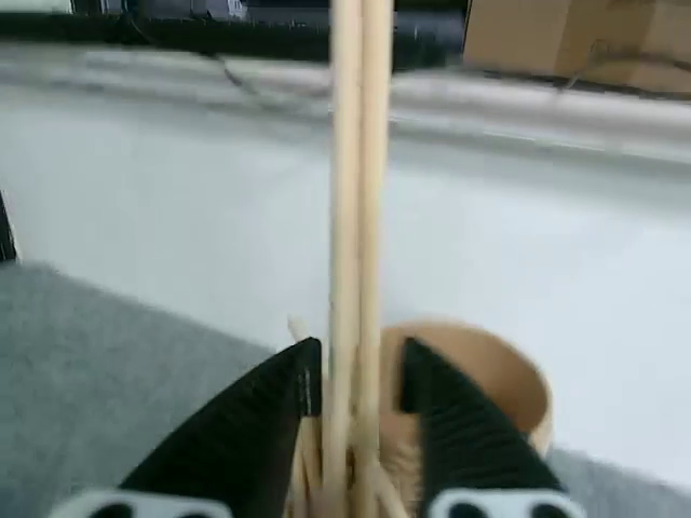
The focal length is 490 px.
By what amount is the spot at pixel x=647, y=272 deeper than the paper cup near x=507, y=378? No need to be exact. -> It's 4 in farther away.
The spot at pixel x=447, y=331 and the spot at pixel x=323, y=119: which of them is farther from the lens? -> Looks like the spot at pixel x=323, y=119.
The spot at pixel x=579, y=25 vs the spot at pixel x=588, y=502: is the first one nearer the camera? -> Yes.
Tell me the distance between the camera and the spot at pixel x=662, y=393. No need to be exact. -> Estimated at 13 in.
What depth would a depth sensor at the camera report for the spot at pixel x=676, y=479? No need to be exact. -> The spot at pixel x=676, y=479 sits about 14 in away.
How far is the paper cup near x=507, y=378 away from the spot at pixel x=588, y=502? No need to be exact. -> Approximately 8 in.
